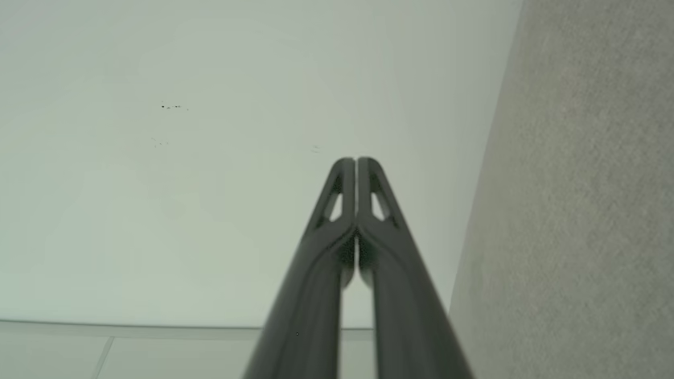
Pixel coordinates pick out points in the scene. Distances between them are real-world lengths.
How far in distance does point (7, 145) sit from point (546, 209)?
704 mm

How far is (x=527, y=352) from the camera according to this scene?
1.017 ft

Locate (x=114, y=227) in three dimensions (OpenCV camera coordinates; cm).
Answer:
(-36.5, 6.1, 65.8)

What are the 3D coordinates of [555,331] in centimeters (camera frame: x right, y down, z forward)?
(14.6, 9.5, 26.4)

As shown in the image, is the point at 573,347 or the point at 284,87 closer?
the point at 573,347

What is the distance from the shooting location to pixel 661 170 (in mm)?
167

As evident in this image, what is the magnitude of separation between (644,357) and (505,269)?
0.529 feet

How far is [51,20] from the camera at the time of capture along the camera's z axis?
0.472m

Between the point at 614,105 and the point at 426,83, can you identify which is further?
the point at 426,83

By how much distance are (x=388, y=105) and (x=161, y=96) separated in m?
0.310

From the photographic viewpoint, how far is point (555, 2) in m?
0.242

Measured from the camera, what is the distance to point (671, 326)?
0.554 feet

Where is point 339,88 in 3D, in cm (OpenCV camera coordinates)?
(0.2, -13.6, 51.4)

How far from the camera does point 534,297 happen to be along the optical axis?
293 millimetres

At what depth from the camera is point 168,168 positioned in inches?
23.35

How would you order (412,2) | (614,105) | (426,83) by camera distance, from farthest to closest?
(426,83), (412,2), (614,105)

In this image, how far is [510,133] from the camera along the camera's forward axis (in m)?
0.326

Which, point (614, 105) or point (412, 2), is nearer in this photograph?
point (614, 105)

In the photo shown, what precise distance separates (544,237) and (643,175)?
10.3 cm

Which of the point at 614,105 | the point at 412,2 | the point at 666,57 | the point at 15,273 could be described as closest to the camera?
the point at 666,57

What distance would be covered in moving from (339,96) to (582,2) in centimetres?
34.0

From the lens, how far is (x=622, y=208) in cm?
19.3

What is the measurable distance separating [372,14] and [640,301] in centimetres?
39.4
